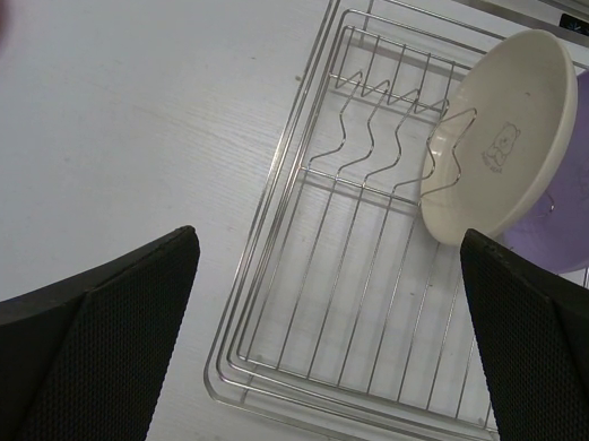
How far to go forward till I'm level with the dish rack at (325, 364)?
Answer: 6 centimeters or so.
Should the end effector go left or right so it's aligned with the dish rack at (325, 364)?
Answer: The dish rack at (325, 364)? left.
